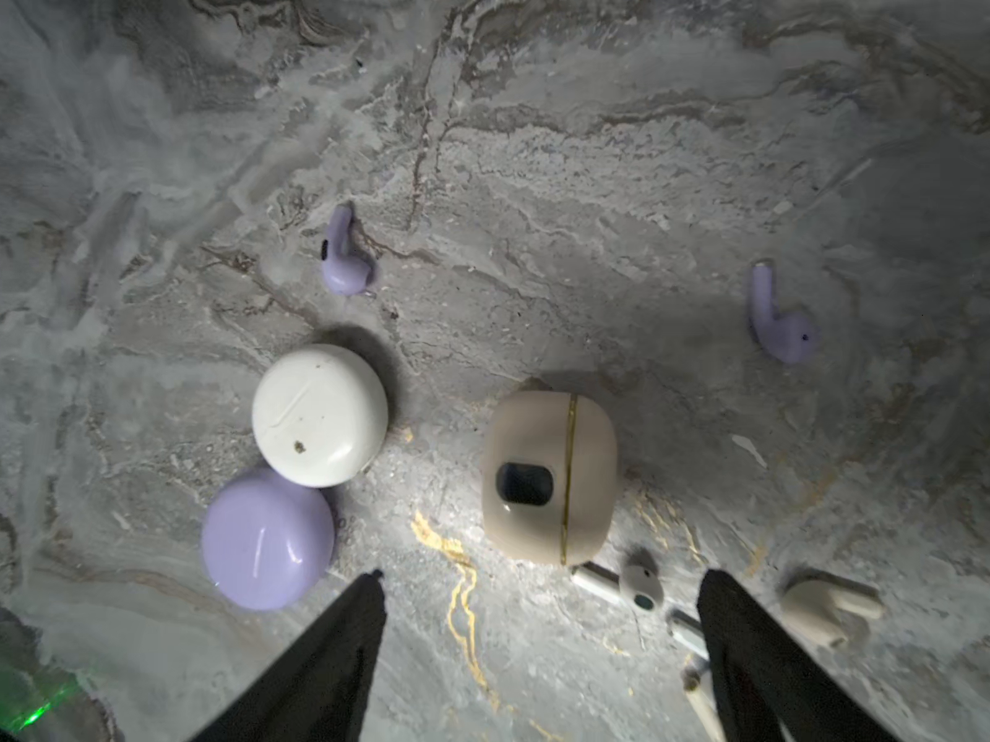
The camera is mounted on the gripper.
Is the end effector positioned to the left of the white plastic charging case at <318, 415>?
no
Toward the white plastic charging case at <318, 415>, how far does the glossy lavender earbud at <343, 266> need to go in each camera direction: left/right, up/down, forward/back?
left 0.5 centimetres / down 5.1 centimetres / back 0.7 centimetres
